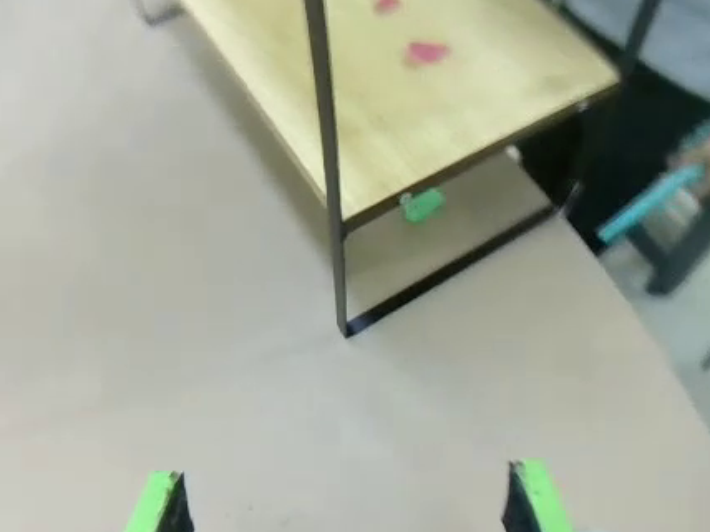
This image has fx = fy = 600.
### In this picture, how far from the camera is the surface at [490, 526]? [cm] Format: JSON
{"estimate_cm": 37.6}

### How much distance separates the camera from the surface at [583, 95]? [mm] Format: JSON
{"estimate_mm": 325}

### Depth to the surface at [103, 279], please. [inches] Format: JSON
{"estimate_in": 17.9}

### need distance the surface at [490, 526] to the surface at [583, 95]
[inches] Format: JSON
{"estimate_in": 11.2}

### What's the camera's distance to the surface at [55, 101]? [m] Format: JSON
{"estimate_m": 0.536}

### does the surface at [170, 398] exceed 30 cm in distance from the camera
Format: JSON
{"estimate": true}

